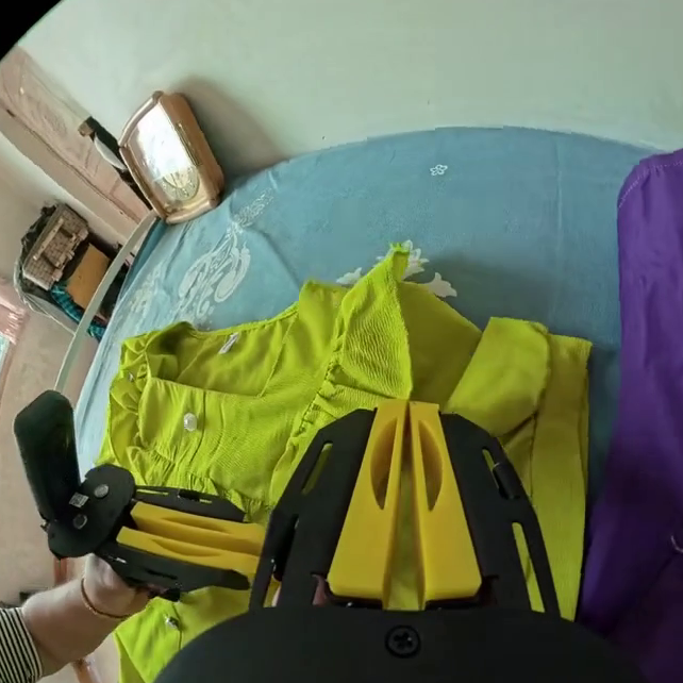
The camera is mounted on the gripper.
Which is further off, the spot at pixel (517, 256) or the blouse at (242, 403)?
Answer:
The blouse at (242, 403) lies farther out.
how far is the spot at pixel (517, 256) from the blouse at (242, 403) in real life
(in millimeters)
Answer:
That's roughly 334 millimeters.
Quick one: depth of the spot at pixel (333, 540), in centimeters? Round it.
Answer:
Estimated at 6 centimeters.
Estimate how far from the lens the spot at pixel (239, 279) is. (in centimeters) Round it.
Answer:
Depth: 52 centimeters.
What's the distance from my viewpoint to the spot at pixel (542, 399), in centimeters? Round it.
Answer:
About 17 centimeters.
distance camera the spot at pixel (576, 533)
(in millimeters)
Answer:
112 millimeters.
